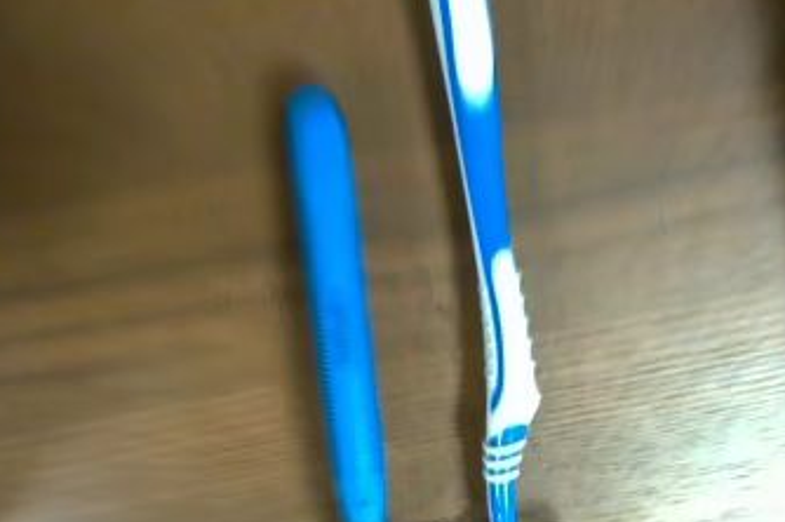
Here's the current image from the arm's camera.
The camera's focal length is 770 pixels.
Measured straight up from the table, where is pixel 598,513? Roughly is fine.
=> It's 0in up.
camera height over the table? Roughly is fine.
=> The camera is at 6in.
